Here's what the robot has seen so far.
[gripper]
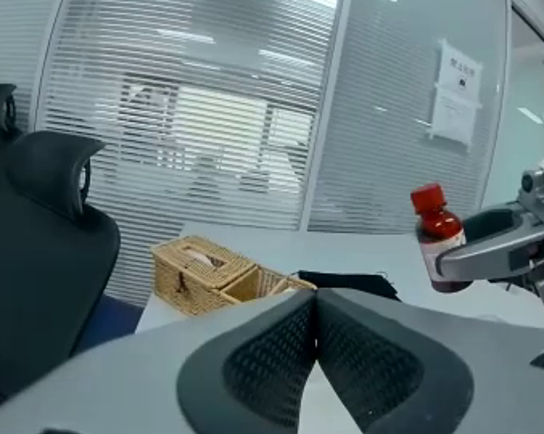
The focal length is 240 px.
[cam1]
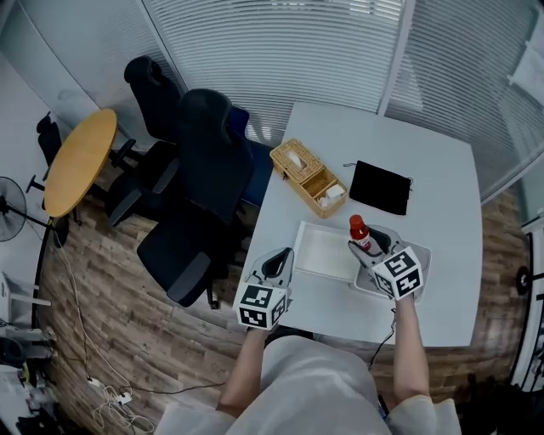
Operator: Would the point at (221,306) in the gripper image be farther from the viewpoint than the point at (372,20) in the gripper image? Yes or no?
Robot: No
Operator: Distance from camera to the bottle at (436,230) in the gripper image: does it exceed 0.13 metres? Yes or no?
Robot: Yes
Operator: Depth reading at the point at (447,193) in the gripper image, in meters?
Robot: 1.022 metres
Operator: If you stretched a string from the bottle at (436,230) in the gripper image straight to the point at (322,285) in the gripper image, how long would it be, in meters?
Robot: 0.435 metres
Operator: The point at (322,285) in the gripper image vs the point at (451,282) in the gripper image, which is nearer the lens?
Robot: The point at (451,282) in the gripper image
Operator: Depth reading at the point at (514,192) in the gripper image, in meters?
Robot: 1.172 metres
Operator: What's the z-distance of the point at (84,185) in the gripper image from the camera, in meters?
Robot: 0.507 metres
